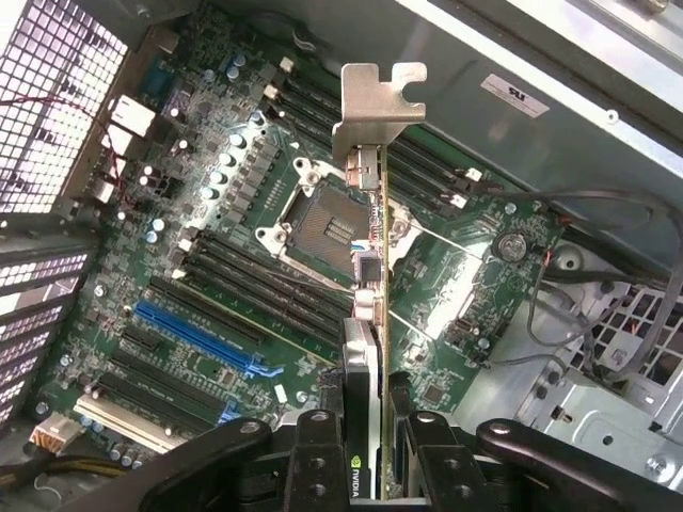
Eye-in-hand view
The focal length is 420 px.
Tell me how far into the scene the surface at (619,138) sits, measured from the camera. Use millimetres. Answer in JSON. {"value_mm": 151}
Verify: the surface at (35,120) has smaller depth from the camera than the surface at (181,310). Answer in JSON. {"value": true}
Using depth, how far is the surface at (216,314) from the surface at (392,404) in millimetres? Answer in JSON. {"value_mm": 197}
